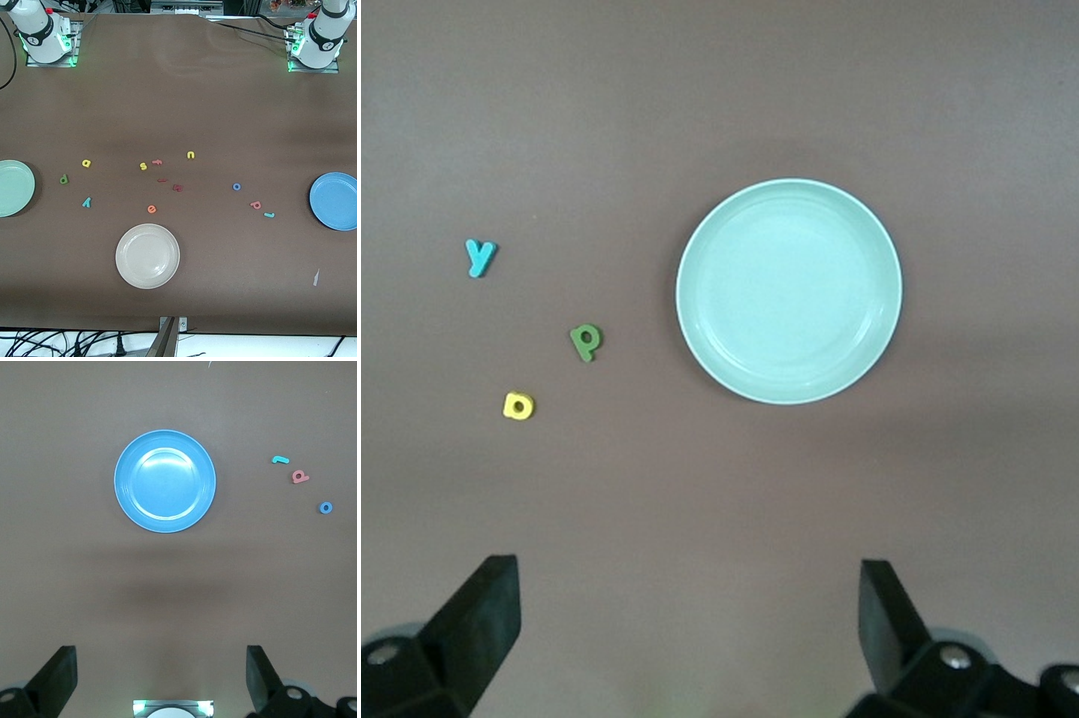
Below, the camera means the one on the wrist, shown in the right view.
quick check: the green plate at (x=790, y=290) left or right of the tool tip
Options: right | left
right
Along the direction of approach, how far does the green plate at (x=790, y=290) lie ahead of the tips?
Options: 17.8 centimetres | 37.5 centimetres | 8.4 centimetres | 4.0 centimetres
37.5 centimetres
